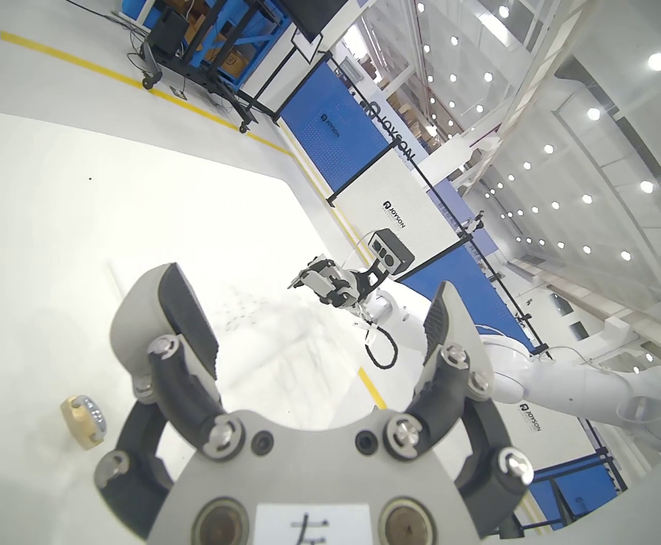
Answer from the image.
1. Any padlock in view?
yes
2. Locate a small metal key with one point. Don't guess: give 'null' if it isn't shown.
null
